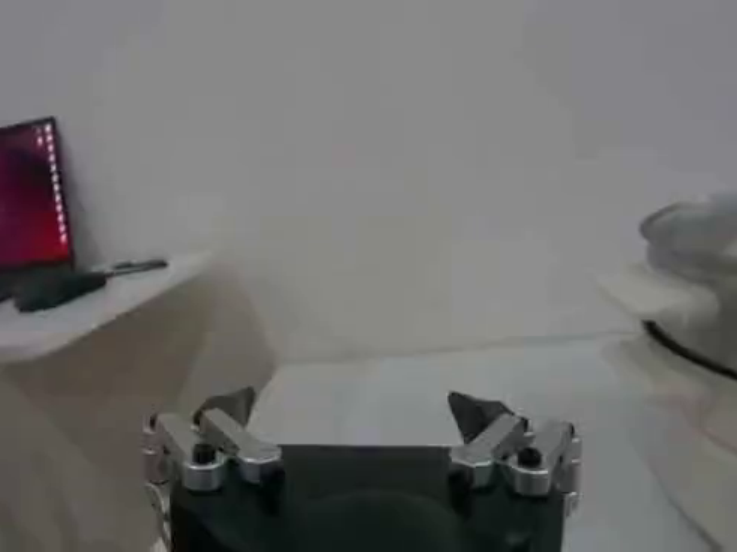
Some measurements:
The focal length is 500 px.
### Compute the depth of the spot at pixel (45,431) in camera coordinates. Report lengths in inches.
38.1 in

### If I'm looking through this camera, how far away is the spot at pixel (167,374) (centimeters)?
88.7 cm

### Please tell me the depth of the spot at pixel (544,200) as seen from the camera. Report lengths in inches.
27.5 in

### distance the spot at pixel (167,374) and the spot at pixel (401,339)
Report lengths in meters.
0.442 m

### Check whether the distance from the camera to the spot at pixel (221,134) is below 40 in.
yes

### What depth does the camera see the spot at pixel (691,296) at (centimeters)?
31.0 cm

